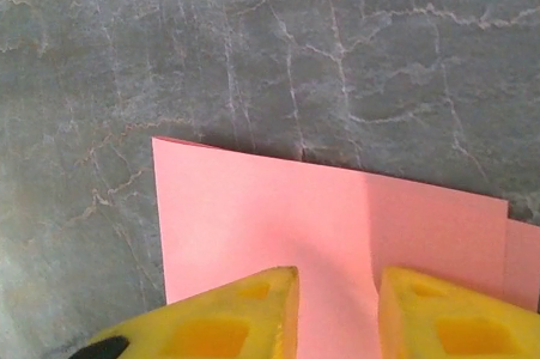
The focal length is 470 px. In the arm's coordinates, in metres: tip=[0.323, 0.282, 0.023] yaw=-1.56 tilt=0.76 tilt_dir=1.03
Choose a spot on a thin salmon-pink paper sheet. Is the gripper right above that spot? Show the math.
Thin salmon-pink paper sheet: pixel (238, 213)
Going straight down, the gripper lands at: (358, 280)
Error right in the image ≈ -0.037 m
Error up in the image ≈ 0.007 m
Image right, in the arm's axes = (cos(yaw), sin(yaw)) = (cos(-1.56), sin(-1.56)) = (0.011, -1.000)
Image up, in the arm's axes = (-sin(yaw), cos(yaw)) = (1.000, 0.011)
Move = error right × image right + error up × image up = -0.037 × (0.011, -1.000) + 0.007 × (1.000, 0.011) = (0.007, 0.037) m
Target = tip + move = (0.323, 0.282) + (0.007, 0.037) = (0.330, 0.319) m
Distance to move = √(0.007² + 0.037²) = 0.038 m
Lined up (within 0.02 m)? 0.038 ≥ 0.02, so no
